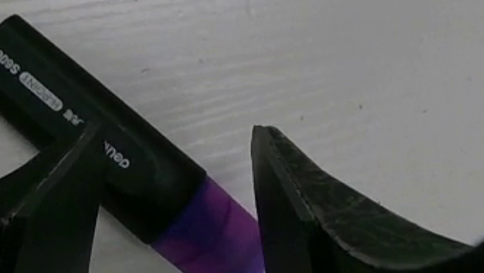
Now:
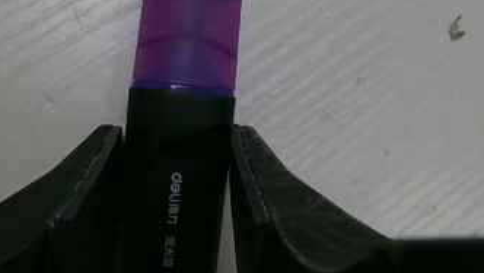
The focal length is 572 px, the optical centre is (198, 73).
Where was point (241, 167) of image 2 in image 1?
on the gripper
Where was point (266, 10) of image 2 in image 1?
[229, 145]
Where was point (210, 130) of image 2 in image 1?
moved
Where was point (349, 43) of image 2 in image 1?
hidden
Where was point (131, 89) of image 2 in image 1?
moved
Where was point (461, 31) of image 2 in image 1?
hidden
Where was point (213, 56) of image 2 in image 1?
moved
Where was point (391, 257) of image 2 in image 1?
on the gripper
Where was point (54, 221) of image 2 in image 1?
on the gripper
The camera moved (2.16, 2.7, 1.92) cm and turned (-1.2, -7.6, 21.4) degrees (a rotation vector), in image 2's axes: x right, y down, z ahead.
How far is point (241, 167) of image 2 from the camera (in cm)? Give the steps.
Match in image 1: it moves with the camera, so can't triangulate
Depth ≈ 11.2 cm
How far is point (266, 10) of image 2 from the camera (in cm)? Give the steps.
Match in image 1: (229, 145)
Lens distortion: small
With the camera's turn undone = (229, 145) rotated by (1.2, 7.6, -21.4) degrees = (327, 104)
Parallax in y = 104 − 10 = 94 px
Pixels from centre = 104 − 73 = 31 px
Depth = (focal length × move down − pixels from centre × move ahead) / parallax = (572 × 2.7 − 31 × 1.92) / 94 = (1544.4 − 59.52) / 94 = 1484.88 / 94 = 15.8 cm
